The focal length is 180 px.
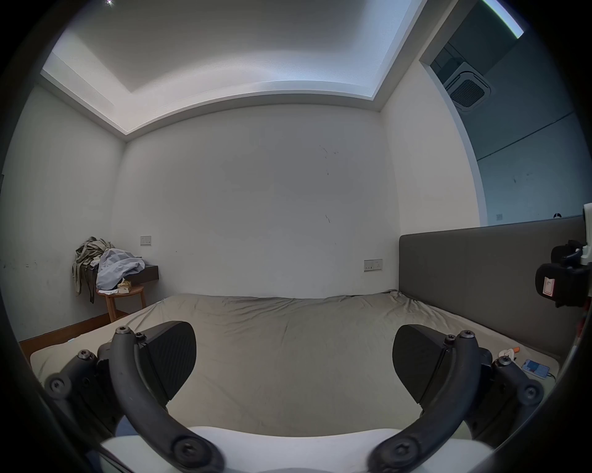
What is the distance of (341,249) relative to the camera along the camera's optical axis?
4.612 feet

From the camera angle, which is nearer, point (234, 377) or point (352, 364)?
point (234, 377)

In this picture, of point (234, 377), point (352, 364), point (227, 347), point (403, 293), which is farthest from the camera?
point (403, 293)

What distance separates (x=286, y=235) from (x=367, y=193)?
0.787m

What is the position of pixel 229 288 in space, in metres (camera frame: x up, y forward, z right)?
(-0.430, 1.381, -0.562)

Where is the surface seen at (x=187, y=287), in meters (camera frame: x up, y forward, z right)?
(-0.455, 1.373, -1.003)

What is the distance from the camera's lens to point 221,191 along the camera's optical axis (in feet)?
4.651

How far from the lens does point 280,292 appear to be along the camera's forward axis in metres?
1.386

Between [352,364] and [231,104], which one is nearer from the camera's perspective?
[352,364]

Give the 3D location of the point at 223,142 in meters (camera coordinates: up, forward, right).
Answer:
(0.923, 1.440, -0.699)

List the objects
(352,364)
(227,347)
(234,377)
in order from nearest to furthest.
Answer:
1. (234,377)
2. (352,364)
3. (227,347)

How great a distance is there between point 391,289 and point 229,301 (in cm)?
138.2

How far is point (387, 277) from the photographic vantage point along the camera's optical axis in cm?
139.6

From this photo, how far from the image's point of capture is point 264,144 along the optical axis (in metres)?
1.441

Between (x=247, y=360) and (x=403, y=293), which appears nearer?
(x=247, y=360)

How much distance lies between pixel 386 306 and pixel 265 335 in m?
0.834

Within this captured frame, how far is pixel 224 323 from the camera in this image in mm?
875

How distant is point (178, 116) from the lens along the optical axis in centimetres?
135.9

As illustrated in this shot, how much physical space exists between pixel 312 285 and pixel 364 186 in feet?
3.181

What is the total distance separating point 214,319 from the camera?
0.906m

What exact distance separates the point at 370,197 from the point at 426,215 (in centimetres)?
51.2

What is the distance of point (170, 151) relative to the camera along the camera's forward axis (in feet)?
4.692

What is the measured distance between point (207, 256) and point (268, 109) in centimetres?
154.9
